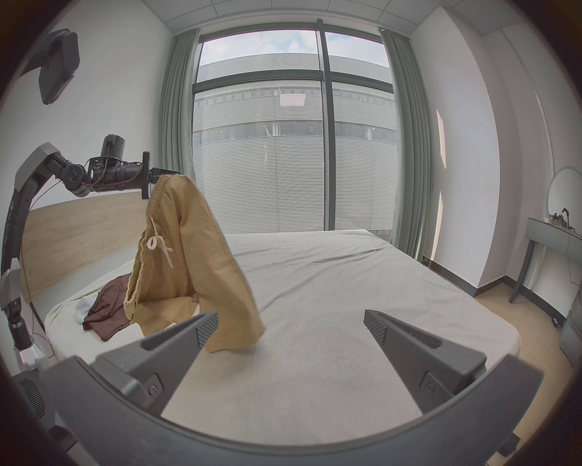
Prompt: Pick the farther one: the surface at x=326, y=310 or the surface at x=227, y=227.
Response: The surface at x=227, y=227.

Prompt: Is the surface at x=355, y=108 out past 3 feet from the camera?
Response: Yes.

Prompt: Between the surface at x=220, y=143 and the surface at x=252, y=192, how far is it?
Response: 2.1 feet.

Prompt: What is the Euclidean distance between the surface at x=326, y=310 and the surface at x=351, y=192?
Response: 4.1 feet.

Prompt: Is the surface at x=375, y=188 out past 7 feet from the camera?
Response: No.

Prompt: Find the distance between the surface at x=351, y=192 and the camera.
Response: 4.7 feet.

